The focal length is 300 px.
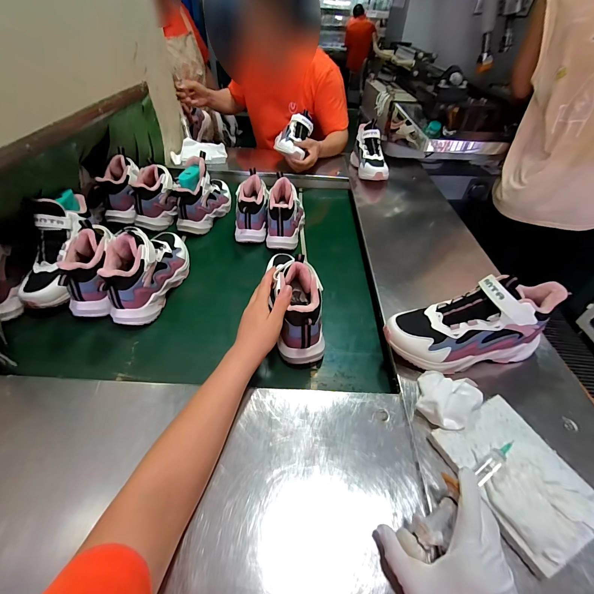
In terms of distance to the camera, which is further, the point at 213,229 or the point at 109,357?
the point at 213,229

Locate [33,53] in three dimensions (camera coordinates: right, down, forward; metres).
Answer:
(-0.478, -0.442, 0.544)

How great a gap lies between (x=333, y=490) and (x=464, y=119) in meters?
1.157

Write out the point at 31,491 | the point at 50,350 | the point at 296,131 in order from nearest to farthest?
the point at 31,491 → the point at 50,350 → the point at 296,131

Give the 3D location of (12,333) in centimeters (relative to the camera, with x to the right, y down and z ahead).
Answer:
(-50.2, 6.5, 53.0)

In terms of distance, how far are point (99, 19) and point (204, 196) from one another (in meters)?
0.422

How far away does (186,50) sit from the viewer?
4.194ft

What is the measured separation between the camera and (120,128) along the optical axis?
74.9 centimetres

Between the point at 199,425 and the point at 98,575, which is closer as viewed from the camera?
the point at 98,575

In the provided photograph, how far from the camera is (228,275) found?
0.718 meters

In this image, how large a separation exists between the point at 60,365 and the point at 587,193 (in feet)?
4.469

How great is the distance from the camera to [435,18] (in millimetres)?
1277

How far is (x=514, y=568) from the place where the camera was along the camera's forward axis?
318 mm

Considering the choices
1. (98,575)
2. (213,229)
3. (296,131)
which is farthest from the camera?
(296,131)

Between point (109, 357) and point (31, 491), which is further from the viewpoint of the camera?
point (109, 357)

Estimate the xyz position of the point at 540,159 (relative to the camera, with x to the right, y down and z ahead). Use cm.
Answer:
(70.5, -39.8, 87.0)

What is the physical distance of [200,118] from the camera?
1.294 meters

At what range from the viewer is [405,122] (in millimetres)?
1016

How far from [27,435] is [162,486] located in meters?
0.237

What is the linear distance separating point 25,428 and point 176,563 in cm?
27.2

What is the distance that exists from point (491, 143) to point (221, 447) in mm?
1248

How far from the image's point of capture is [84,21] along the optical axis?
25.02 inches

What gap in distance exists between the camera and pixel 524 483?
352 mm
